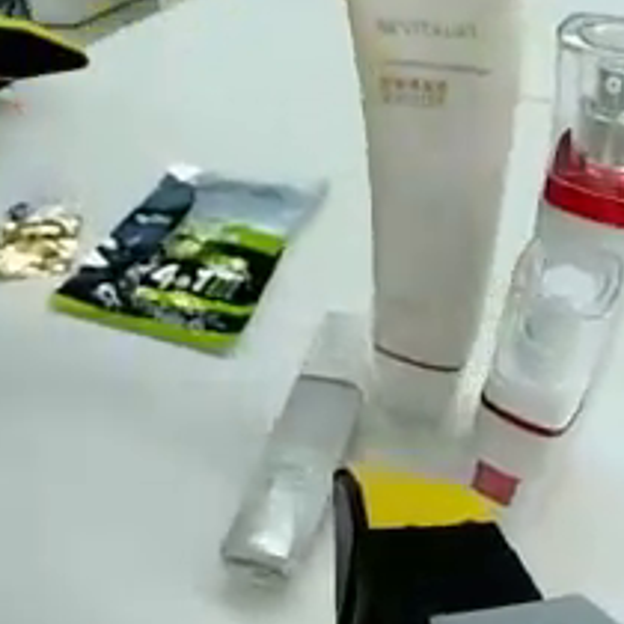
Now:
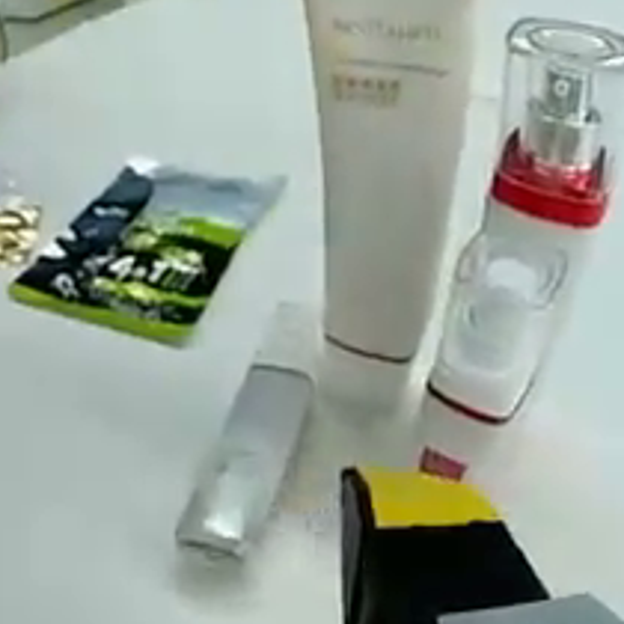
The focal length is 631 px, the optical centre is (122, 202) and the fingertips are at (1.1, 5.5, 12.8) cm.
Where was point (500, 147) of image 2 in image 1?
[552, 148]
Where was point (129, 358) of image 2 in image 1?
[173, 369]
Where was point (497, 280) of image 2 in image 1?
[553, 289]
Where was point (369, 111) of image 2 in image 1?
[416, 113]
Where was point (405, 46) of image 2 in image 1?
[450, 45]
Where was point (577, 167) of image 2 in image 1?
out of view
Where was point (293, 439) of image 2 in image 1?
[341, 452]
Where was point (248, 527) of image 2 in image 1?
[295, 544]
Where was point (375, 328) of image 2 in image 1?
[425, 337]
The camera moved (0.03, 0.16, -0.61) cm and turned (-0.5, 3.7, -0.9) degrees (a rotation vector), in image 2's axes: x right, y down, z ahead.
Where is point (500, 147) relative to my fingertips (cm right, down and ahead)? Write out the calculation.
In image 1: (552, 148)
Lens distortion: too large to triangulate
Depth ≈ 16.4 cm
Right of the camera ≈ 11.3 cm
Down from the camera ≈ -1.7 cm
From the fingertips = (right, down, depth) − fingertips = (11.3, -1.7, 16.4) − (1.1, 5.5, 12.8) = (10.2, -7.2, 3.6) cm
Is that point where the fingertips would close? no
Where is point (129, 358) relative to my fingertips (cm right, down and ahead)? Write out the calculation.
In image 1: (173, 369)
Lens distortion: small
Without the rotation = (173, 369) rotated by (0.5, -3.7, 0.9) degrees = (130, 363)
Disparity in y = 363 − 358 = 5 px, too small to triangulate
Depth ≈ 30.4 cm
Right of the camera ≈ 0.3 cm
Down from the camera ≈ 7.7 cm
From the fingertips = (right, down, depth) − fingertips = (0.3, 7.7, 30.4) − (1.1, 5.5, 12.8) = (-0.8, 2.2, 17.6) cm
Is that point where the fingertips would close? no
